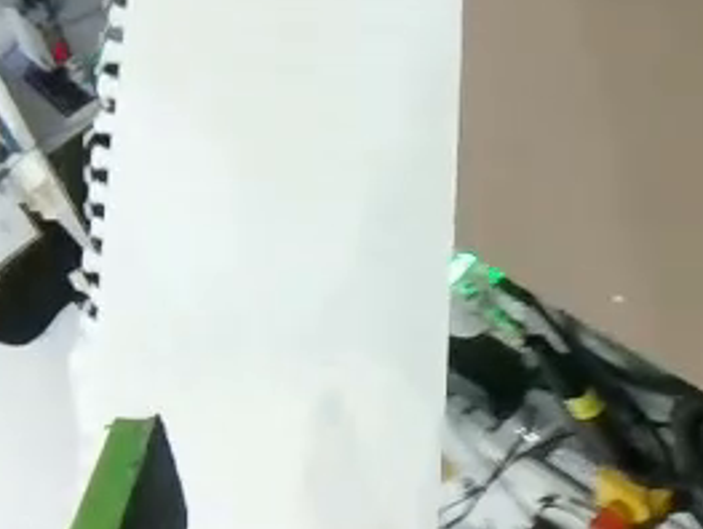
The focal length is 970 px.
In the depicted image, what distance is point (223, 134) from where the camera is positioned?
0.214 metres

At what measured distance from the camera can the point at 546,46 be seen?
441mm

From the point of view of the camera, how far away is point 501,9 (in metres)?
0.449

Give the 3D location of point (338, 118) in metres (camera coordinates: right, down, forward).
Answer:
(-0.003, -0.029, 0.191)

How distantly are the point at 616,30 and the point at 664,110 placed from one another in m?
0.041

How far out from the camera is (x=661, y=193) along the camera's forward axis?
1.457ft

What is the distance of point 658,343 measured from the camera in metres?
0.534

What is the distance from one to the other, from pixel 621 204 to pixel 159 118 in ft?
1.015

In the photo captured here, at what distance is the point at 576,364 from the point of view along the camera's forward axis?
85.5 cm

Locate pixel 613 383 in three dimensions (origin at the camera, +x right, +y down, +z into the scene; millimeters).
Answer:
(239, 112, 870)

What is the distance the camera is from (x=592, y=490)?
1.034 m

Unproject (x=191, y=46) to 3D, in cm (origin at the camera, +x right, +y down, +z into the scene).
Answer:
(-3.7, -4.8, 21.5)

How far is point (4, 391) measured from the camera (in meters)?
2.987

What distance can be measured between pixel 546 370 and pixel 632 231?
385 mm

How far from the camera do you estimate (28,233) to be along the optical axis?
2.390 metres
